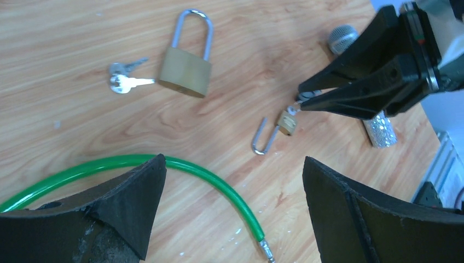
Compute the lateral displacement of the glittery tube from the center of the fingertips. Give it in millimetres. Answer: Right 259 mm
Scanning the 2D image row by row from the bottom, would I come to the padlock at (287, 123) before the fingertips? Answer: No
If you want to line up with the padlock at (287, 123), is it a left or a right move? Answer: Right
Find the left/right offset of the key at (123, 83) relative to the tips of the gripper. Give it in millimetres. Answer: Left 118 mm
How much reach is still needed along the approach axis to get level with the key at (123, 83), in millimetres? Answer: Roughly 116 mm
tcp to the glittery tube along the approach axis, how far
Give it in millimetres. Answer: Roughly 195 mm
